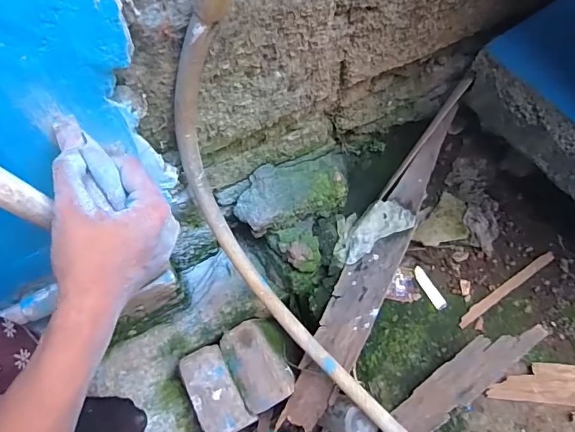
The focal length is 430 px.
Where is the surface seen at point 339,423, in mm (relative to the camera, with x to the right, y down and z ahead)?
(61, 243, 505)

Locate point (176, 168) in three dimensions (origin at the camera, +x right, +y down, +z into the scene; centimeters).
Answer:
(-11.5, -5.0, 44.7)

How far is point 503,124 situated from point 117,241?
0.47m

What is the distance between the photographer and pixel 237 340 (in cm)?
55.7

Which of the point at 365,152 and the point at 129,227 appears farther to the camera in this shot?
the point at 365,152

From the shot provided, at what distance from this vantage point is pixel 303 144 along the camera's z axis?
0.55 meters

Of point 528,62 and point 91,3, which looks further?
point 528,62

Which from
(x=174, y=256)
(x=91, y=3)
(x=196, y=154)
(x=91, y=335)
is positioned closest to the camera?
(x=91, y=3)

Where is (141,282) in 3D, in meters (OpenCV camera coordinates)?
(-0.112, 0.051, 0.330)

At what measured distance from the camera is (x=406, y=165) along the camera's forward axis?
571 millimetres

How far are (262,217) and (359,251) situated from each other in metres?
0.14

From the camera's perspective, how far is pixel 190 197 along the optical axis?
1.604 ft

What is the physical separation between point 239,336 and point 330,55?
358 millimetres

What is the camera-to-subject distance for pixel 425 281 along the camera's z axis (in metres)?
0.55

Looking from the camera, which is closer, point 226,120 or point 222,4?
point 222,4

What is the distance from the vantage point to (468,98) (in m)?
0.56

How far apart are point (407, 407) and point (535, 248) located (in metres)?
0.27

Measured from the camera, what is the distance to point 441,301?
543 millimetres

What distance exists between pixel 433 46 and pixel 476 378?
1.252 feet

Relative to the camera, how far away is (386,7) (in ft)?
1.37

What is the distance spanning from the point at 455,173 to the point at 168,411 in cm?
49.8

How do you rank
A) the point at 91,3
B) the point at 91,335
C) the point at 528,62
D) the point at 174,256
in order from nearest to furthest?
the point at 91,3 < the point at 91,335 < the point at 528,62 < the point at 174,256

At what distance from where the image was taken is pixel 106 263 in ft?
0.96
